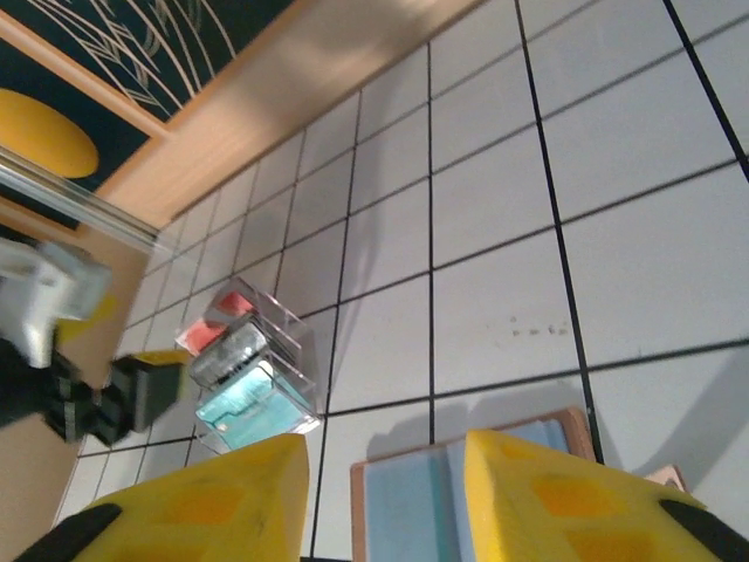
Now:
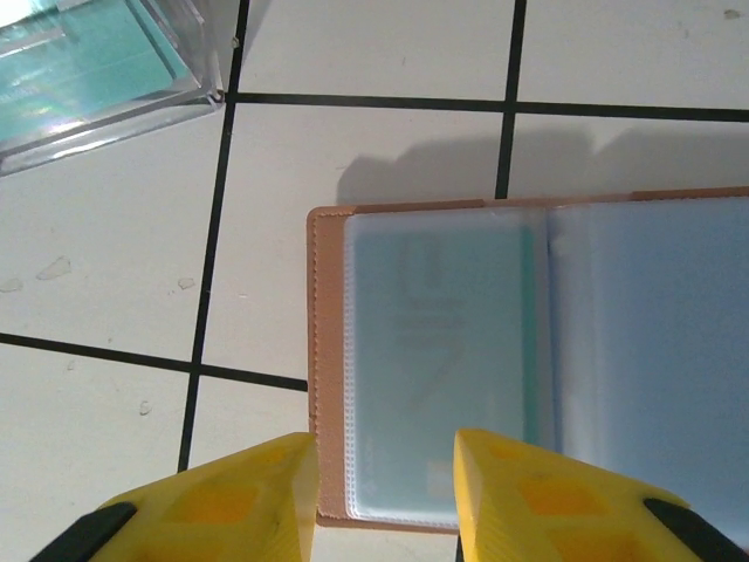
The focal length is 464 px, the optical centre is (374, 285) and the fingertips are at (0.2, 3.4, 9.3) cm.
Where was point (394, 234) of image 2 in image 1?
[382, 471]
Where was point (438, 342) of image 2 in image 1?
[401, 528]
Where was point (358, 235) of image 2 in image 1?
[368, 475]
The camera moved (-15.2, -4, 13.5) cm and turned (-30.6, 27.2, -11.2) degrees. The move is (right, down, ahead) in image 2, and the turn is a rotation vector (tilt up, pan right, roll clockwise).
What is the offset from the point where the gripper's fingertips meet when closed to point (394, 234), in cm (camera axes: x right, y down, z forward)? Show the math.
In image 1: (382, 471)
Lens distortion: small
With the camera's turn undone = (382, 471) rotated by (30.6, -27.2, 11.2) degrees = (134, 191)
Shift in x = 134 - 394 = -260 px
Pixels from centre = 134 - 374 = -240 px
Depth = (focal length * move right - pixels from centre * move ahead) / shift = (464 * (-15.2) - (-240) * 13.5) / (-260) = (-7052.8 - (-3240)) / (-260) = -3812.8 / (-260) = 14.7 cm
Right of the camera = (x - centre x) * depth / focal length = (394 - 374) * 14.7 / 464 = 0.6 cm
Down from the camera = (y - centre y) * depth / focal length = (234 - 285) * 14.7 / 464 = -1.6 cm
From the fingertips = (right, down, depth) - fingertips = (0.6, -1.6, 14.7) - (0.2, 3.4, 9.3) = (0.4, -5.0, 5.4) cm
Is that point where the fingertips would close? no
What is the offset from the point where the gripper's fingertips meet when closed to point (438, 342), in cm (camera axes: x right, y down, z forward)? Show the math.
In image 1: (401, 528)
Lens distortion: small
With the camera's turn undone = (401, 528) rotated by (30.6, -27.2, 11.2) degrees = (151, 246)
Shift in x = 151 - 438 = -287 px
Pixels from centre = 151 - 374 = -223 px
Depth = (focal length * move right - pixels from centre * move ahead) / shift = (464 * (-15.2) - (-223) * 13.5) / (-287) = (-7052.8 - (-3010.5)) / (-287) = -4042.3 / (-287) = 14.1 cm
Right of the camera = (x - centre x) * depth / focal length = (438 - 374) * 14.1 / 464 = 1.9 cm
Down from the camera = (y - centre y) * depth / focal length = (342 - 285) * 14.1 / 464 = 1.7 cm
From the fingertips = (right, down, depth) - fingertips = (1.9, 1.7, 14.1) - (0.2, 3.4, 9.3) = (1.7, -1.7, 4.8) cm
Is that point where the fingertips would close? no
